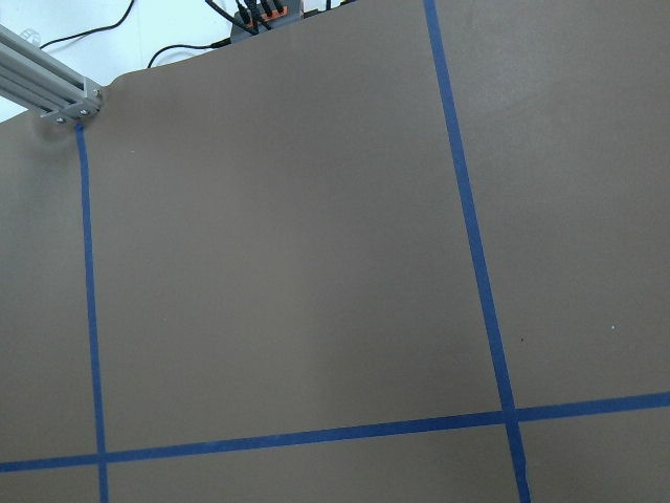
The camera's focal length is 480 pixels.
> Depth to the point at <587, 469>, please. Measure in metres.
0.362 m.
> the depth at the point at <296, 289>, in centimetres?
45.0 cm.
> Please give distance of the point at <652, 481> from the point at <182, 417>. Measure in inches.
15.6 in.
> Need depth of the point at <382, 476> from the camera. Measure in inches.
15.9 in.
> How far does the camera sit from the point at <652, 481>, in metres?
0.349 m.
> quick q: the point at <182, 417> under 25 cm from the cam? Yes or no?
No.
